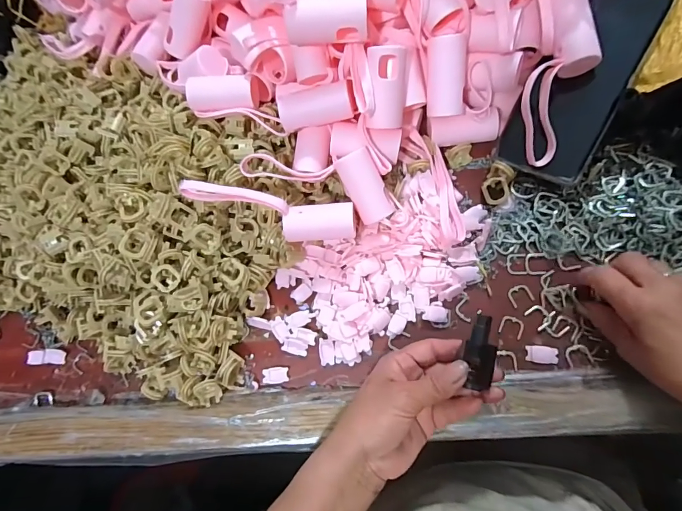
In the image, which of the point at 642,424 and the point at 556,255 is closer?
the point at 642,424

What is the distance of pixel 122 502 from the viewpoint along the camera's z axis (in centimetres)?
49.1

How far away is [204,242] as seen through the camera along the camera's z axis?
0.347 m

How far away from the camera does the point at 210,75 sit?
0.362 metres

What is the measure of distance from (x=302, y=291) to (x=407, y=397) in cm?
14.7

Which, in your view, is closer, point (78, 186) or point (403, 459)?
point (403, 459)

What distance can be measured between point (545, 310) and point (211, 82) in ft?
1.181

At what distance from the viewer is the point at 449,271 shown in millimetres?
349

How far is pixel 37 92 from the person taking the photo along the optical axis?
1.354 ft

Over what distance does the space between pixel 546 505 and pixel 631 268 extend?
0.212 m

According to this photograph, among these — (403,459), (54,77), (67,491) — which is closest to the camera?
(403,459)

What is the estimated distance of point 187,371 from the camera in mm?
353

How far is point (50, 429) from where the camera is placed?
365 millimetres

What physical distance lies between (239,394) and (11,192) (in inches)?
11.88

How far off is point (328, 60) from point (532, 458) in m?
0.525

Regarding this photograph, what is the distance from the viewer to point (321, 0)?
0.283 m

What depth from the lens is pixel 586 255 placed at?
34.6 cm

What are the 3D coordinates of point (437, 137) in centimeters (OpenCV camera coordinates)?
(9.1, -11.2, 36.9)

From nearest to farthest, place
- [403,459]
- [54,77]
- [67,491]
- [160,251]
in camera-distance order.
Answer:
[403,459] → [160,251] → [54,77] → [67,491]

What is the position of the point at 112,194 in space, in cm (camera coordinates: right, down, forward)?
(-20.8, -5.5, 34.8)

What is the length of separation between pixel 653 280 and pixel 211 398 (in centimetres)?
36.9

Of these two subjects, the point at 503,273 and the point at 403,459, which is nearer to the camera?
the point at 403,459

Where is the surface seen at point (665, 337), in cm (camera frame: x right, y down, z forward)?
(21.7, 5.5, 26.5)
